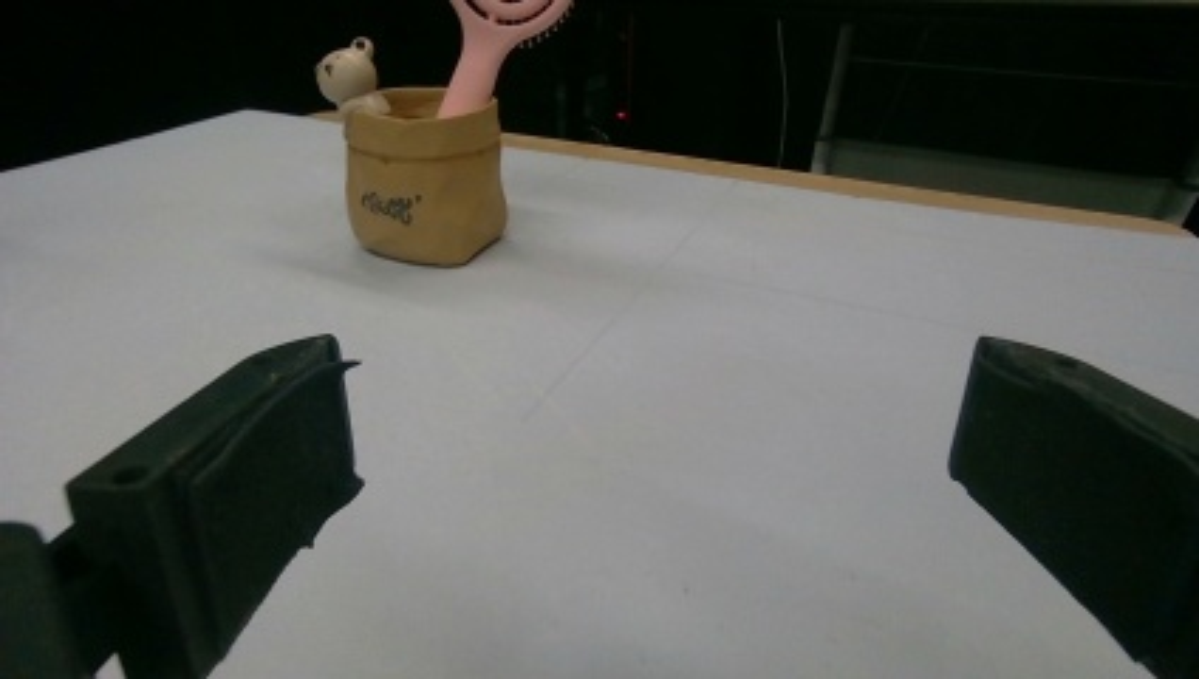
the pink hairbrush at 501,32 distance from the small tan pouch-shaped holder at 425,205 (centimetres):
9.5
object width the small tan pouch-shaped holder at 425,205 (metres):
0.075
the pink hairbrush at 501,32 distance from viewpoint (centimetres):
30.7
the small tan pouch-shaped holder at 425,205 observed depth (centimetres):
30.1
